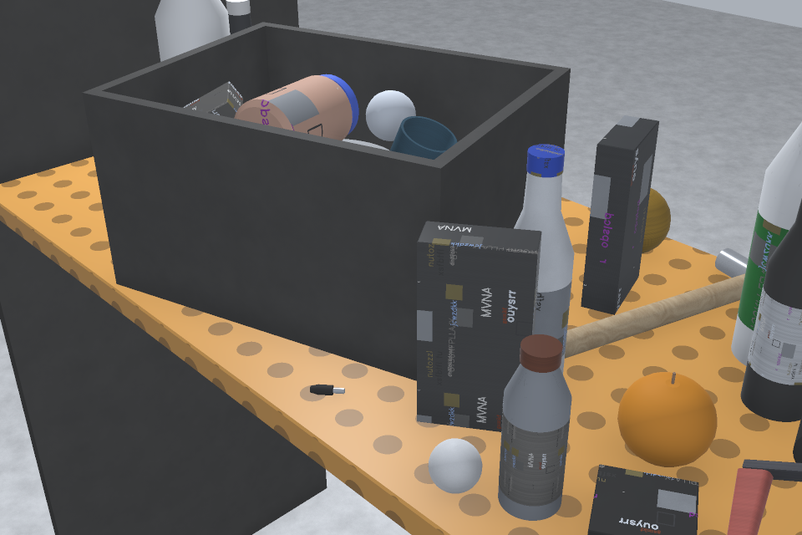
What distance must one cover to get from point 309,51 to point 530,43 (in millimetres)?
3992

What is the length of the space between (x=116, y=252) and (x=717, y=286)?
639 millimetres

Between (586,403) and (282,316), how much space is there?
305 millimetres

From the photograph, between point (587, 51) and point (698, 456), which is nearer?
point (698, 456)

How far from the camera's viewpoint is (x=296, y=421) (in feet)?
2.739

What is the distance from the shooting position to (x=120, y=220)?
3.268 feet

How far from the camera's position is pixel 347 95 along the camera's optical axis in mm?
984

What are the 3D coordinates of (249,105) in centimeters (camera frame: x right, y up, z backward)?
(-14.6, 15.5, -90.8)

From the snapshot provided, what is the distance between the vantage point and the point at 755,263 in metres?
0.862

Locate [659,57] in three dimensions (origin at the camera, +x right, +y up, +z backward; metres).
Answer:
(1.287, 1.046, -4.708)

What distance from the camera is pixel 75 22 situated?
4.196 ft

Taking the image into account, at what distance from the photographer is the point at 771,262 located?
0.788 metres

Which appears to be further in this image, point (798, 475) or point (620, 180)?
point (620, 180)

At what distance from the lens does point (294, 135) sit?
83.5cm

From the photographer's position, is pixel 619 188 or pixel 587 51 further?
pixel 587 51

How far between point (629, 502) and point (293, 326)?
0.380m

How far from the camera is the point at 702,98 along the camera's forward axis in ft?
13.695
